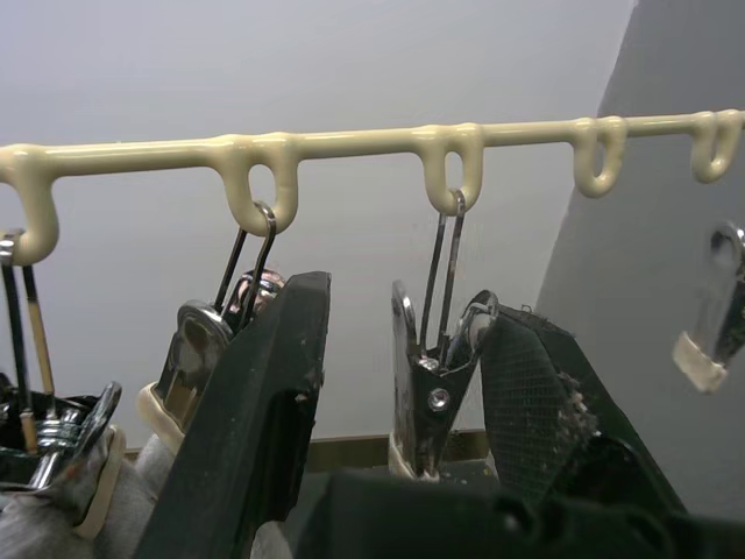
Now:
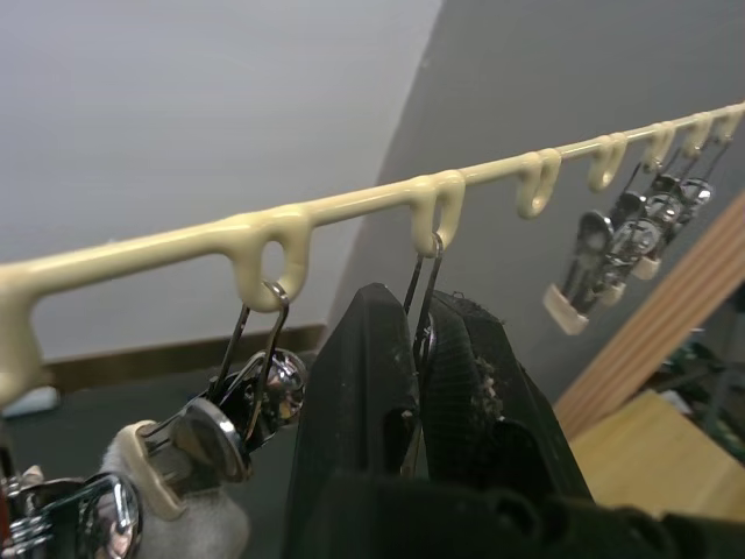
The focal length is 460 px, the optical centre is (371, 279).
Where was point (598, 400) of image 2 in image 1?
out of view
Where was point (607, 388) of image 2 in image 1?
out of view
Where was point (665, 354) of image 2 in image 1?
out of view
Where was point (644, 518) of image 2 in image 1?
on the gripper
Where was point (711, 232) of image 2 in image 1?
out of view
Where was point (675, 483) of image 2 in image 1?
out of view
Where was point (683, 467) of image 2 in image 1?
out of view
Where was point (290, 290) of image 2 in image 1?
moved
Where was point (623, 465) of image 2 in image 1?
out of view
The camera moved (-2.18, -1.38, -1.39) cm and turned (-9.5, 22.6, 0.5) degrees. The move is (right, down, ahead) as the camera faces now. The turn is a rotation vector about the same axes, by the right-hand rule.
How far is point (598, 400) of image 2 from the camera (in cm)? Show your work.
Same point in image 1: out of view, so can't triangulate
Depth by eye ~ 53.3 cm
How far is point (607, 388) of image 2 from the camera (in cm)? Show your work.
Same point in image 1: out of view, so can't triangulate
Depth by eye ~ 52.4 cm
